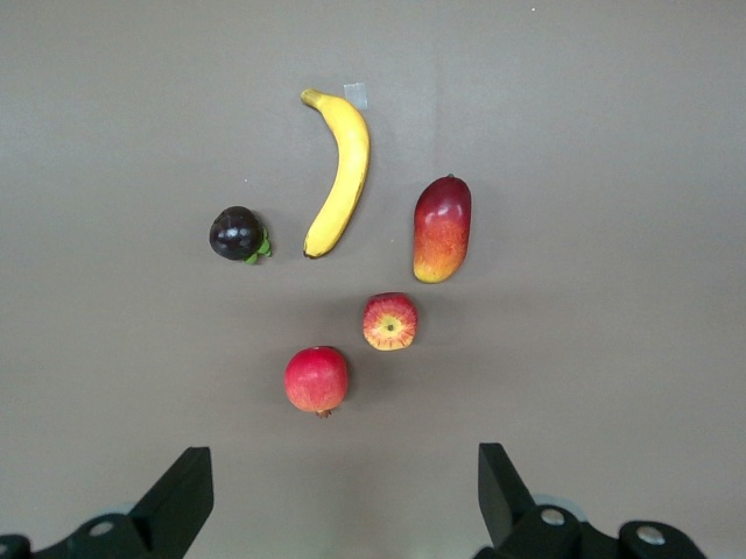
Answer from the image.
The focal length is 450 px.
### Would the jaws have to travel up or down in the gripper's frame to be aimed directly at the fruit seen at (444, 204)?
Up.

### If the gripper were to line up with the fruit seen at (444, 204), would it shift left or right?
Right.

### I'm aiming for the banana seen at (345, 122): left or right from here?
Left.

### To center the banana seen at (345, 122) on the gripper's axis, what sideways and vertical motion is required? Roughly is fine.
Left: 0.02 metres, up: 0.21 metres.

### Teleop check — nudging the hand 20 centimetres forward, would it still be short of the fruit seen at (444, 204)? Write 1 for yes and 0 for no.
1

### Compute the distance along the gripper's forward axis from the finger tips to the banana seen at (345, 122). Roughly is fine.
0.35 metres.

